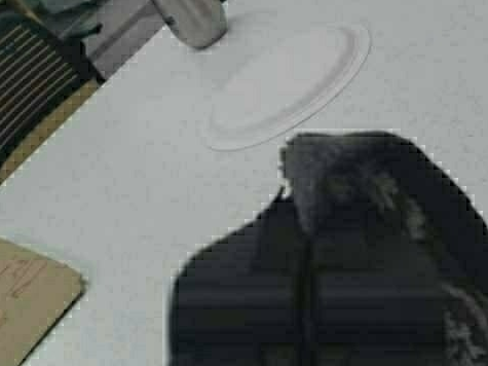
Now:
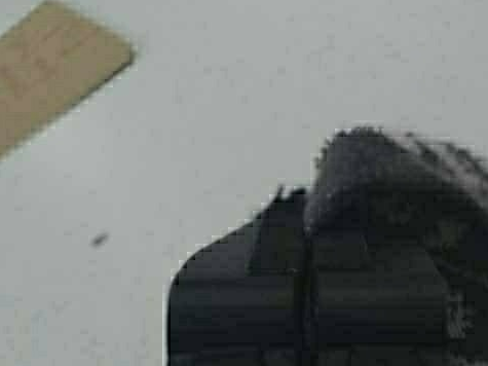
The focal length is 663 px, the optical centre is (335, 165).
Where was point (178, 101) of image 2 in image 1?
[136, 329]
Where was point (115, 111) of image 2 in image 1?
[72, 353]
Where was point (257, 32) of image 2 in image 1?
[207, 237]
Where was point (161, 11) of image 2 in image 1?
[110, 231]
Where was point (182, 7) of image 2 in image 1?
[130, 223]
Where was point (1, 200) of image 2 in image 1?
out of view
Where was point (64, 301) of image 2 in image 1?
out of view
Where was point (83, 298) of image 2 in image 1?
out of view
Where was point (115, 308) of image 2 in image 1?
out of view
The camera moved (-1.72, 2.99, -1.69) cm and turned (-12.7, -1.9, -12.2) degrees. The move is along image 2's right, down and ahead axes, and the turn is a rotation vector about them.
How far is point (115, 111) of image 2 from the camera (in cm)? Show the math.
In image 1: (72, 353)
Lens distortion: small
Without the rotation = (72, 353) rotated by (12.7, 1.9, 12.2) degrees = (87, 147)
Disparity in y = 147 - 111 = 36 px
Pixels from centre = 147 - 165 = -18 px
Depth = (focal length × move down - pixels from centre × move ahead) / disparity = (663 × 2.99 - (-18) × (-1.69)) / 36 = (1982.37 - 30.42) / 36 = 1951.95 / 36 = 54.2 cm
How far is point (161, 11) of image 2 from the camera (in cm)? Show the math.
In image 1: (110, 231)
Lens distortion: small
Without the rotation = (110, 231) rotated by (12.7, 1.9, 12.2) degrees = (139, 38)
Disparity in y = 38 - 11 = 27 px
Pixels from centre = 38 - 165 = -127 px
Depth = (focal length × move down - pixels from centre × move ahead) / disparity = (663 × 2.99 - (-127) × (-1.69)) / 27 = (1982.37 - 214.63) / 27 = 1767.74 / 27 = 65.5 cm
